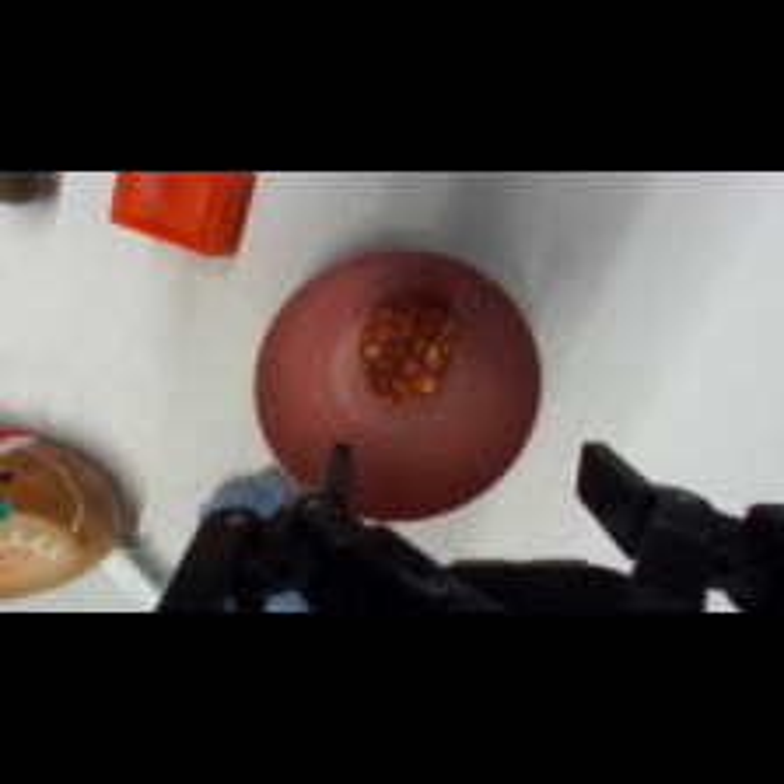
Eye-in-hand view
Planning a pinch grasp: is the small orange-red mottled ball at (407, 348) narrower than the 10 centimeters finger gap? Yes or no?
Yes

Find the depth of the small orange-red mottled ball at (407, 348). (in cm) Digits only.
28.2

